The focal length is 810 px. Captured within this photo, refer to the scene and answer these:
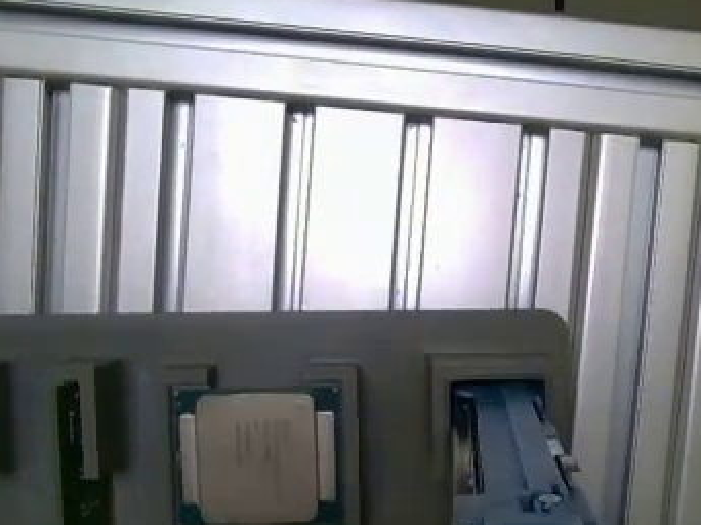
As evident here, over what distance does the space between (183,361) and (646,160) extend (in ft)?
0.553

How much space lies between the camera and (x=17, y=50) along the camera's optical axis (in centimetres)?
28.6

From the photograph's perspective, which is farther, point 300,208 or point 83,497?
point 300,208

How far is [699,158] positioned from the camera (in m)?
0.269

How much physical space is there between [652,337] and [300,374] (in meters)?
0.120

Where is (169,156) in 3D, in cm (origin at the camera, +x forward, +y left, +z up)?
(28.4, 5.9, 3.4)

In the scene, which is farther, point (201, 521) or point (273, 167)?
point (273, 167)

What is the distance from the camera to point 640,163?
0.893 feet

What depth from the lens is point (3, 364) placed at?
269 mm

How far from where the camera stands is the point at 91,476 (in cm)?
25.2

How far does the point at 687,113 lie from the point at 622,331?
77mm

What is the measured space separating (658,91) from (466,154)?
0.070 metres

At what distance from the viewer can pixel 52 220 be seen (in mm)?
287

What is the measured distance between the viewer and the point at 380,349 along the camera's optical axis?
0.267 m

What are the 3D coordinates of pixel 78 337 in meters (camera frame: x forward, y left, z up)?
(0.272, 0.086, -0.025)

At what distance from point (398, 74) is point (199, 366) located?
0.378 feet

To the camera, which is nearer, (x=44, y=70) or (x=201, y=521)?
(x=201, y=521)

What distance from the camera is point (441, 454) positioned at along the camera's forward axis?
25.7cm

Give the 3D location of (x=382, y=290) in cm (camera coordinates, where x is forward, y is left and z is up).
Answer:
(27.5, -1.1, -1.0)

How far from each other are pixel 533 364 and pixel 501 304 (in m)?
0.033

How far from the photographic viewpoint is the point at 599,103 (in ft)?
0.891
